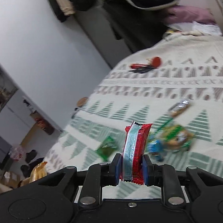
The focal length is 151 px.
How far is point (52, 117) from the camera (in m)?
1.385
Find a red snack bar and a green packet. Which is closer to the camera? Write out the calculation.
Red snack bar: at (135, 147), depth ≈ 13.9 cm
Green packet: at (106, 148), depth ≈ 36.1 cm
Comparison: 13.9 < 36.1
Closer: red snack bar
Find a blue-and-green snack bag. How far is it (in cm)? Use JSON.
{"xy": [155, 147], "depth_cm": 26.7}
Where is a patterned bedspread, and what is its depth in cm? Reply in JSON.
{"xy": [218, 101], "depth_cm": 28.6}
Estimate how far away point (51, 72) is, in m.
1.286
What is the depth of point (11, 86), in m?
2.142
